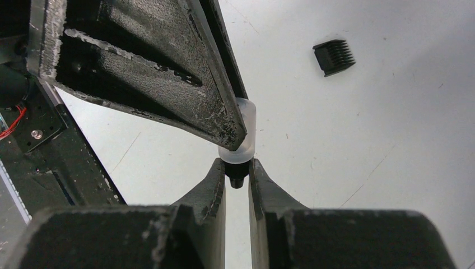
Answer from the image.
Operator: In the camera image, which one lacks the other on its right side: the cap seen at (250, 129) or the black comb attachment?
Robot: The black comb attachment.
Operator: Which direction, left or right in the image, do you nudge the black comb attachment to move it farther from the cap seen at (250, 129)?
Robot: Right.
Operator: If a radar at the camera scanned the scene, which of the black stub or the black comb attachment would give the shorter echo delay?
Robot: The black stub.
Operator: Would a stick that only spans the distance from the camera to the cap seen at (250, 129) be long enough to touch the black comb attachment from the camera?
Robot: No.
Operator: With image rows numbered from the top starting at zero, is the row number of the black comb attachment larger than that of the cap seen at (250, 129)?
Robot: No.
